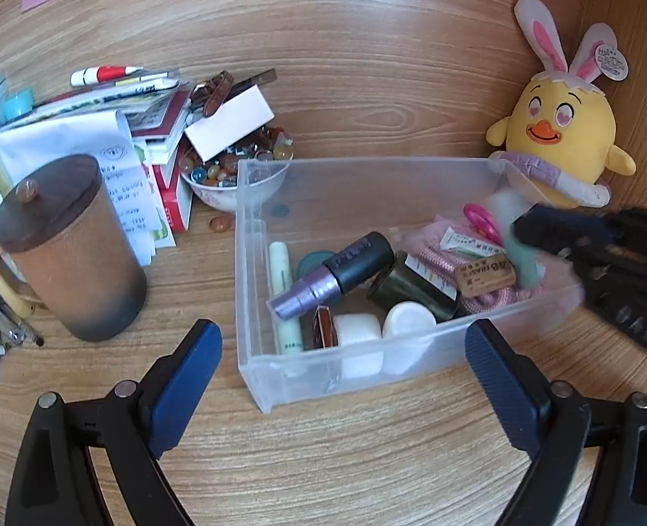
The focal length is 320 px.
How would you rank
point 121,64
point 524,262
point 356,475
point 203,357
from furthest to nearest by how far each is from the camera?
point 121,64 → point 524,262 → point 356,475 → point 203,357

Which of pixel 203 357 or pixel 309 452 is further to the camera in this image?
pixel 309 452

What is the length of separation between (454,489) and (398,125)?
1.201ft

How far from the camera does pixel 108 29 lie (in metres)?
0.188

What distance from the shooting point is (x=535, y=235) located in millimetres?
145

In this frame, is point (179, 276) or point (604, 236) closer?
point (604, 236)

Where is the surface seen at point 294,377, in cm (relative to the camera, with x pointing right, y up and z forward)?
(-1.4, -5.4, 14.2)

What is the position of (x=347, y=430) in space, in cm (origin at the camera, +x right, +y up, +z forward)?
(1.3, -10.2, 17.4)

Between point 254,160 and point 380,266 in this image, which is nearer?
point 380,266

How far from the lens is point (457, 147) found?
1.277 ft

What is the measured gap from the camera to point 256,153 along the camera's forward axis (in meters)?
0.267

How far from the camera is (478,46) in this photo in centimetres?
28.1

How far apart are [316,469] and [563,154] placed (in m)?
0.369

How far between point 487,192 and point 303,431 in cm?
27.6

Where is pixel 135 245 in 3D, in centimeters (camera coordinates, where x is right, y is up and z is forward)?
(-16.8, 1.2, 24.9)

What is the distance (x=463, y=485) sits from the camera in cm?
14.5

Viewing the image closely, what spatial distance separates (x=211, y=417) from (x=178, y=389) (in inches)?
4.59

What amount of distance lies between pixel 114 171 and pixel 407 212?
25.7 centimetres

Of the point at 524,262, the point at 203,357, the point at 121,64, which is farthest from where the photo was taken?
the point at 121,64

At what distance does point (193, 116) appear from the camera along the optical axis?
0.767 feet

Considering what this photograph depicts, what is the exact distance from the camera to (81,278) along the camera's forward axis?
15.4 centimetres

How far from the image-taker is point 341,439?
0.170 meters

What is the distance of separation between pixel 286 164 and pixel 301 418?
0.584ft
